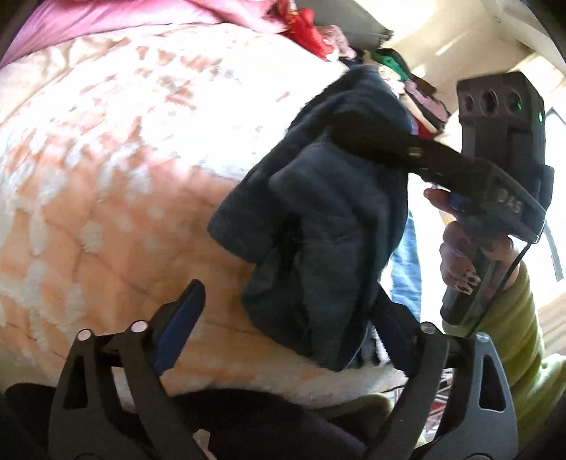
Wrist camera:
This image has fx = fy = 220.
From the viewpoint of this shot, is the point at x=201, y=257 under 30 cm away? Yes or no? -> yes
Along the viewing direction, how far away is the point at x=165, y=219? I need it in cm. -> roughly 13.2 cm
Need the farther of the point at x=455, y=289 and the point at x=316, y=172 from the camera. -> the point at x=455, y=289
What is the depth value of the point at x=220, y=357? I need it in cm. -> roughly 13.1 cm
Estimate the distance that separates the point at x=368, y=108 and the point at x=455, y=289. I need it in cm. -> roughly 16.1 cm
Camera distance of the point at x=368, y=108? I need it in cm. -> roughly 8.8 cm
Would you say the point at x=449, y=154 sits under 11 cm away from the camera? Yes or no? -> yes
